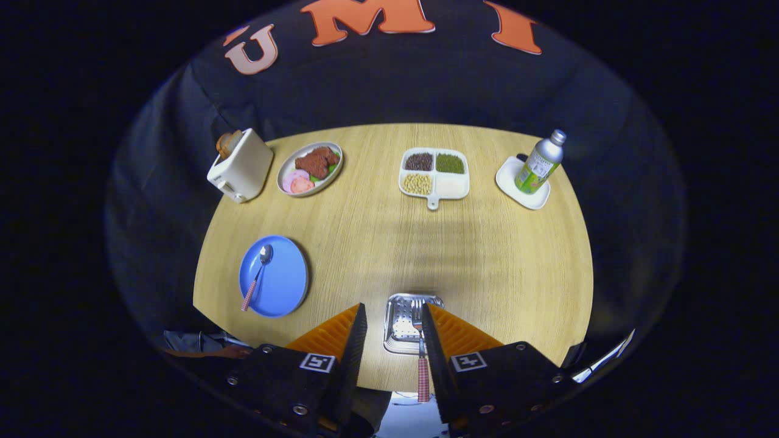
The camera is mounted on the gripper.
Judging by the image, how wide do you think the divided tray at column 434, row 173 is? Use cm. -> 15.4 centimeters
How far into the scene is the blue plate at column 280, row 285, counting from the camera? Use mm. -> 356 millimeters
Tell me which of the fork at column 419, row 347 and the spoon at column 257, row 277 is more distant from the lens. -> the spoon
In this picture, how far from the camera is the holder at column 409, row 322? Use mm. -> 286 millimeters
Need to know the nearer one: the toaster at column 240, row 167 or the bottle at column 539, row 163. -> the bottle
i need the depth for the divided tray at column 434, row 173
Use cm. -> 41.5 centimeters
